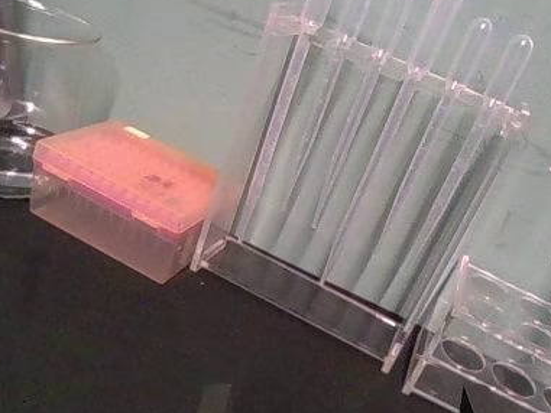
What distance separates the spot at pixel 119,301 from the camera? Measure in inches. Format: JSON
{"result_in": 13.9}

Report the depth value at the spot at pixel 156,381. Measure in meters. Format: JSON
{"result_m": 0.305}

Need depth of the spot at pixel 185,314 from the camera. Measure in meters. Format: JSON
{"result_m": 0.361}

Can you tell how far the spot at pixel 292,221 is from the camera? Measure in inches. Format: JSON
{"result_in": 17.3}

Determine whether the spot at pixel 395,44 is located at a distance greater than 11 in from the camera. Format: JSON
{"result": true}

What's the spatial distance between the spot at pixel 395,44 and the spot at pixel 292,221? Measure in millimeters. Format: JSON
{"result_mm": 153}

